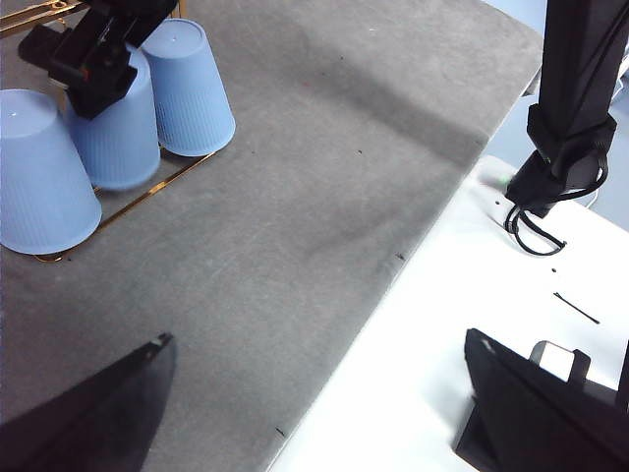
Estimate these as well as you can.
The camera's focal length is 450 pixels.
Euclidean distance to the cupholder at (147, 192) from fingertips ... 40.5 cm
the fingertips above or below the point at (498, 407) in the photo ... above
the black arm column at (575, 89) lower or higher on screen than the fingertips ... higher
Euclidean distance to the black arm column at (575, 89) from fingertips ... 43.3 cm
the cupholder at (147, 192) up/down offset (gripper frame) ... down 5.1 cm
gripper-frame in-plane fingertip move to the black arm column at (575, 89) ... right 24.5 cm / up 5.2 cm
